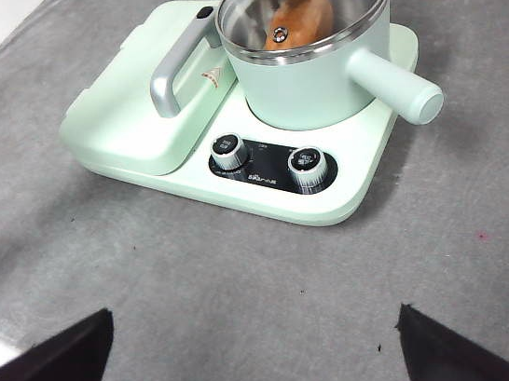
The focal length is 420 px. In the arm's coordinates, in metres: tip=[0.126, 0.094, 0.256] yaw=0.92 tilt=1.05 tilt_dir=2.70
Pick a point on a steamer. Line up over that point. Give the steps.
Steamer: at (309, 76)
Where the gripper would land: below the image
Offset right in the image ≈ 0.008 m
Offset up in the image ≈ 0.268 m
Image right, in the arm's axes = (cos(yaw), sin(yaw)) = (cos(0.92), sin(0.92)) = (0.606, 0.796)
Image up, in the arm's axes = (-sin(yaw), cos(yaw)) = (-0.796, 0.606)
Move = offset right × image right + offset up × image up = 0.008 × (0.606, 0.796) + 0.268 × (-0.796, 0.606) = (-0.208, 0.169) m
Goal = tip + move = (0.126, 0.094) + (-0.208, 0.169) = (-0.082, 0.263) m
Length of the move = √((-0.208)² + 0.169²) = 0.268 m
Already lined up (within 0.02 m)? 0.268 ≥ 0.02, so no
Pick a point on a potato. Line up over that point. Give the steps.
Potato: at (299, 15)
Where the gripper would land: below the image
Offset right in the image ≈ 0.010 m
Offset up in the image ≈ 0.329 m
Image right, in the arm's axes = (cos(yaw), sin(yaw)) = (cos(0.92), sin(0.92)) = (0.606, 0.796)
Image up, in the arm's axes = (-sin(yaw), cos(yaw)) = (-0.796, 0.606)
Move = offset right × image right + offset up × image up = 0.010 × (0.606, 0.796) + 0.329 × (-0.796, 0.606) = (-0.256, 0.207) m
Goal = tip + move = (0.126, 0.094) + (-0.256, 0.207) = (-0.130, 0.301) m
Length of the move = √((-0.256)² + 0.207²) = 0.329 m
Already lined up (within 0.02 m)? 0.329 ≥ 0.02, so no
